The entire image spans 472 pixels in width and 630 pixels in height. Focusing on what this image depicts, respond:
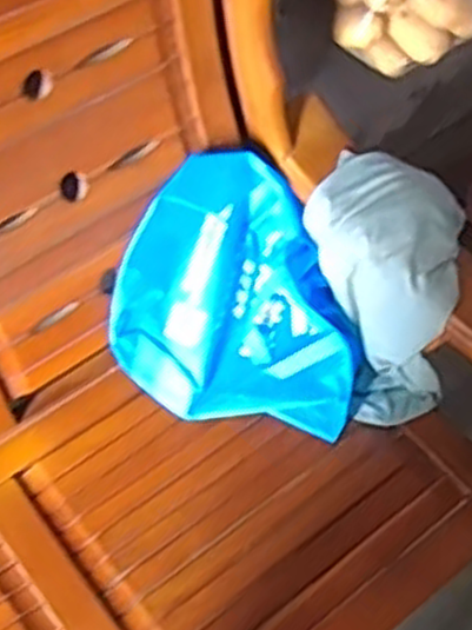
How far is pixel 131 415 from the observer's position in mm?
1256

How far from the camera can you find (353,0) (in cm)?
126.6

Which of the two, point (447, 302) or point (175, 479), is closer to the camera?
point (447, 302)

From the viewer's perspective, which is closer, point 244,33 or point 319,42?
point 244,33

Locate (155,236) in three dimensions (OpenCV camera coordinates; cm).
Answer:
(-10.4, -10.2, 120.2)

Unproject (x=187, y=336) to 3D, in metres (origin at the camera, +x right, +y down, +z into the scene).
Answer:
(-0.066, 0.029, 1.248)

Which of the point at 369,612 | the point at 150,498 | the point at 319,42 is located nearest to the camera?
the point at 369,612

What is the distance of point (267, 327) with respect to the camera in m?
1.280

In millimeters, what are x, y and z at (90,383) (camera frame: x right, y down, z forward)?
(-203, 95, 1272)

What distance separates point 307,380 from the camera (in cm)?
122.3

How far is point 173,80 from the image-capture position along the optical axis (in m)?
1.139

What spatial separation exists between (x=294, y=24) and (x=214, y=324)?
490 millimetres

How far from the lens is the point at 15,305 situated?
1.135 metres

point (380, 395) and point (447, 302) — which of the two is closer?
point (447, 302)

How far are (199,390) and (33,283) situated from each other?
27.2 cm

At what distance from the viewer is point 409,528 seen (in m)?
1.134

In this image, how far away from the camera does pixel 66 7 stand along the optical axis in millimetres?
986

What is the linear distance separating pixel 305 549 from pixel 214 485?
15.0 centimetres

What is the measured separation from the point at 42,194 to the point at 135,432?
13.71 inches

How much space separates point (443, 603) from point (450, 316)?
21.79 inches

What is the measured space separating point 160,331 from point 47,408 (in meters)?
0.188

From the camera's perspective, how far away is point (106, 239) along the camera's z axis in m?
1.172

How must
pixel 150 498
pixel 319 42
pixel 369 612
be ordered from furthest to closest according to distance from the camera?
pixel 319 42 → pixel 150 498 → pixel 369 612
